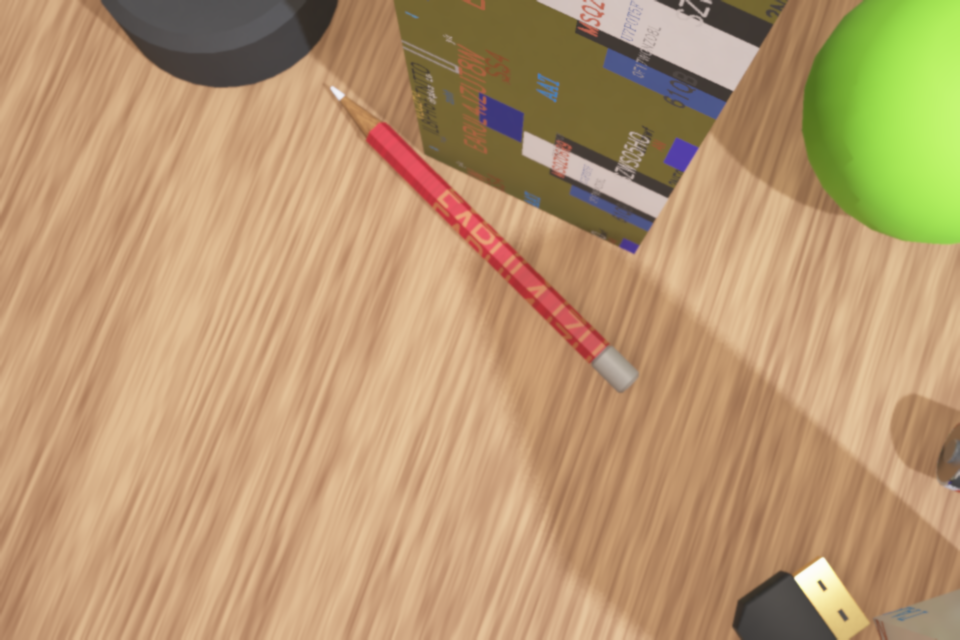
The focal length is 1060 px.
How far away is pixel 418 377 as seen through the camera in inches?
12.82

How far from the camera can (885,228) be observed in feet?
0.978

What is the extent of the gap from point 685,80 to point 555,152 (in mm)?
77

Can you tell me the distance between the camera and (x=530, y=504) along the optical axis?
319 millimetres

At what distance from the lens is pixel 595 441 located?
322 mm

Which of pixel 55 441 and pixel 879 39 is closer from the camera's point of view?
pixel 879 39

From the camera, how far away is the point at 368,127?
330mm

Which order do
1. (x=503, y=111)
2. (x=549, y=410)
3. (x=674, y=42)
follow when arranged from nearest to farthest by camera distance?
(x=674, y=42) → (x=503, y=111) → (x=549, y=410)

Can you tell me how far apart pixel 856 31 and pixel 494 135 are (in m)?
0.101

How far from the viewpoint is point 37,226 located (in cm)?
33.4

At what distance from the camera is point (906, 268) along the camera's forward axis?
1.081 ft

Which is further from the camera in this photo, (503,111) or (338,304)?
(338,304)

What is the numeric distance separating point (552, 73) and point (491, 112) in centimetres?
4.4

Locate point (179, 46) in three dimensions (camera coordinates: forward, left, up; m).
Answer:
(0.310, 0.087, 0.080)

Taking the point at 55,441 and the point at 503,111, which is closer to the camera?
the point at 503,111

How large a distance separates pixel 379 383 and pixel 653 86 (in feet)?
0.486

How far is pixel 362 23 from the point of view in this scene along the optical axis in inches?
13.55

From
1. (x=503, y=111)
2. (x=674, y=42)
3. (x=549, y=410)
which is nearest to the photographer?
(x=674, y=42)

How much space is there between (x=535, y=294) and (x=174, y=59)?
129mm

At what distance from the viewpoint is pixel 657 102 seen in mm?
216

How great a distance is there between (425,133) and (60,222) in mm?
120

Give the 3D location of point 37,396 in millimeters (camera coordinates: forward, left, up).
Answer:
(326, 136, -23)

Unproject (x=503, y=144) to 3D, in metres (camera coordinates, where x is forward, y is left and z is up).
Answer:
(0.288, -0.006, 0.048)
